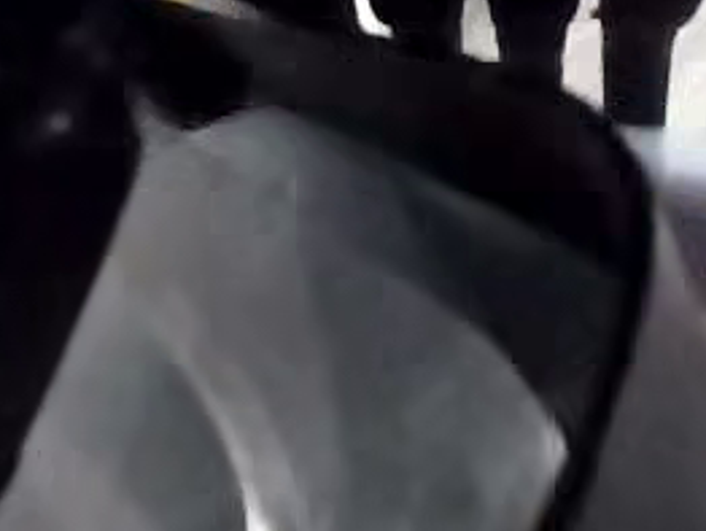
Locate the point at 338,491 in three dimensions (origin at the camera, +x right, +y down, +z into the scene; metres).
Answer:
(-0.001, 0.029, 0.109)

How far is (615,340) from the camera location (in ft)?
0.24

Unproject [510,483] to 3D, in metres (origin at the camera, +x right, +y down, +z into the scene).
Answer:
(0.019, 0.026, 0.099)

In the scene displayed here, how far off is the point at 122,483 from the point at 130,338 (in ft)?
0.08

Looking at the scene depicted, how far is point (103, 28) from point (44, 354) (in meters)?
0.03

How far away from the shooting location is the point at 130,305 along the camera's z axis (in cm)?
14.0

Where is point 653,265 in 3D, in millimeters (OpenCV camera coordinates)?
(25, 0, 68)

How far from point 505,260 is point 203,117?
0.195 feet

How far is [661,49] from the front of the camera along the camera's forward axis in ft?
0.45

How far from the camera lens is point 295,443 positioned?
0.12m

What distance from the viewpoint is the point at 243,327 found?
0.13 metres

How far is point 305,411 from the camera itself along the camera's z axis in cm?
11.9

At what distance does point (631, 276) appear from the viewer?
69 mm

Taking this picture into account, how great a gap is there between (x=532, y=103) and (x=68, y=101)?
0.05m

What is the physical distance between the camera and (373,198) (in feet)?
0.38

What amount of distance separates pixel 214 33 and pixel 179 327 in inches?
1.88

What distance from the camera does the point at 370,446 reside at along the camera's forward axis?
10.9 cm
